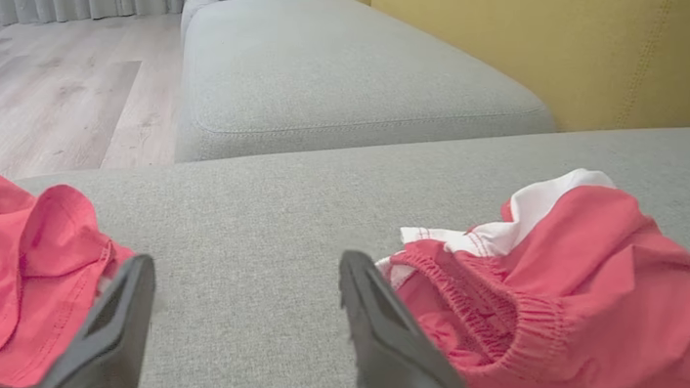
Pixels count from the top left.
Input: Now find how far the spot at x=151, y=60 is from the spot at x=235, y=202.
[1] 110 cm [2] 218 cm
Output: [2] 218 cm
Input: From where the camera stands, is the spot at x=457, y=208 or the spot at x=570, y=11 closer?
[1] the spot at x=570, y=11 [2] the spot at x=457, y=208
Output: [2] the spot at x=457, y=208
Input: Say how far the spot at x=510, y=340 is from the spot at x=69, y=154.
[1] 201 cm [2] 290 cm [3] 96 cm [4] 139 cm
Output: [4] 139 cm
